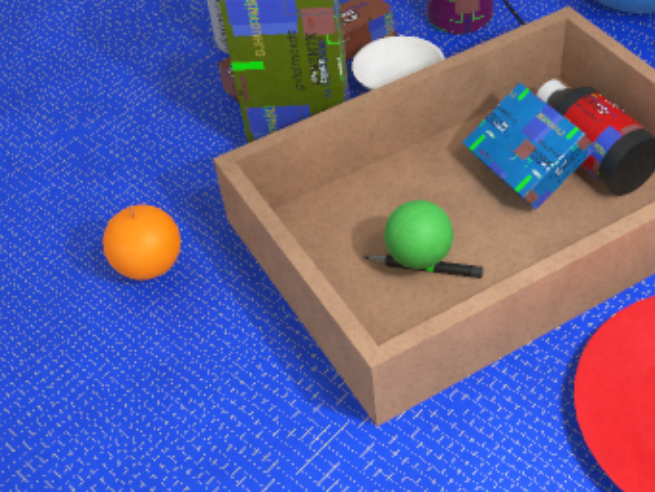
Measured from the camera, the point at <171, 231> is 82.7 cm away.
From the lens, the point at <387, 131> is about 90.3 cm away.
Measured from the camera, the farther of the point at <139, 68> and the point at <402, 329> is the point at <139, 68>.
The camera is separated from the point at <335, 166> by 89.7 cm.
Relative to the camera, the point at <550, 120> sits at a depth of 84.3 cm.
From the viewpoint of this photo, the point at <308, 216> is 88.2 cm away.
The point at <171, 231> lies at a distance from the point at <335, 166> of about 16.6 cm.
